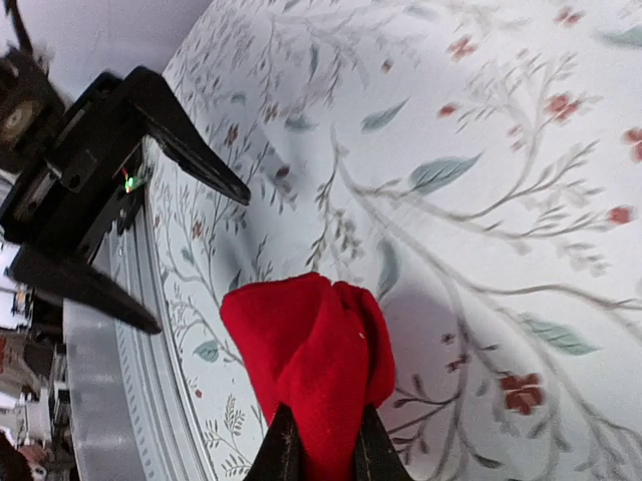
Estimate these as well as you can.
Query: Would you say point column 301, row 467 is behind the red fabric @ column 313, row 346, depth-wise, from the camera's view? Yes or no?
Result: no
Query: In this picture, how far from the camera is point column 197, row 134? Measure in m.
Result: 0.156 meters
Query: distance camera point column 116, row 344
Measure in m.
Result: 0.328 meters
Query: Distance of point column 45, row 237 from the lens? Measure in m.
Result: 0.138 meters
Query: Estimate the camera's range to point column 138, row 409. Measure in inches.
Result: 10.3 inches
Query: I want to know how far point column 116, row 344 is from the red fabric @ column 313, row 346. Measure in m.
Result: 0.347 meters
